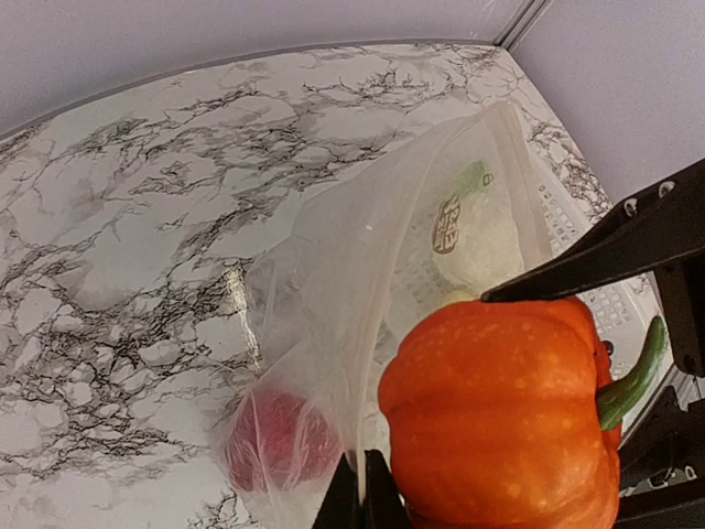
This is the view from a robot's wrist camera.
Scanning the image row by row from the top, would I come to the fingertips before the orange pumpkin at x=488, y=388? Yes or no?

no

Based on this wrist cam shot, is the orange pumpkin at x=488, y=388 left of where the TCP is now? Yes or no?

no

